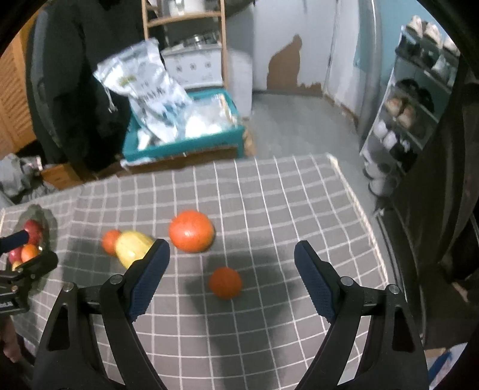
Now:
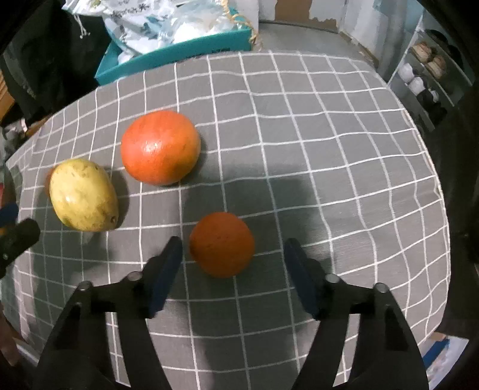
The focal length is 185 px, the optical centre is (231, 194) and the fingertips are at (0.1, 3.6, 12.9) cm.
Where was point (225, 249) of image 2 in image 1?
[228, 284]
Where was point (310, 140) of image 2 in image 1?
[276, 225]
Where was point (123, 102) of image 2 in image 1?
[158, 192]
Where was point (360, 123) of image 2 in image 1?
[311, 210]
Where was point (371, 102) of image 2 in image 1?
[323, 191]
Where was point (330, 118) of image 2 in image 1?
[291, 210]
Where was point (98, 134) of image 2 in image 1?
[140, 212]
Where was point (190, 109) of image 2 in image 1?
[205, 205]
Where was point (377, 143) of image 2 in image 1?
[321, 221]
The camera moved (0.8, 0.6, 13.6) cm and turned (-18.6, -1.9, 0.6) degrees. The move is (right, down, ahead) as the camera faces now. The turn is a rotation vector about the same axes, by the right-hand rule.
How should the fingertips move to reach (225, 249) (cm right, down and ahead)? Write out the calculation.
Match in image 1: (228, 284)
Lens distortion: too large to triangulate
Depth by eye ≈ 10.8 cm
Right of the camera = (x − centre x) × depth ÷ focal length = (225 − 231) × 10.8 ÷ 185 = -0.4 cm
Down from the camera = (y − centre y) × depth ÷ focal length = (249 − 194) × 10.8 ÷ 185 = 3.2 cm
From the fingertips = (right, down, depth) − fingertips = (-0.4, 3.2, 10.8) − (0.1, 3.6, 12.9) = (-0.5, -0.4, -2.1) cm
Between the fingers? yes
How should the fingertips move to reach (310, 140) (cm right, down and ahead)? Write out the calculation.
Match in image 1: (276, 225)
Lens distortion: too large to triangulate
Depth by eye ≈ 16.5 cm
Right of the camera ≈ 7.7 cm
Down from the camera ≈ -5.3 cm
From the fingertips = (right, down, depth) − fingertips = (7.7, -5.3, 16.5) − (0.1, 3.6, 12.9) = (7.6, -8.9, 3.6) cm
Between the fingers? no
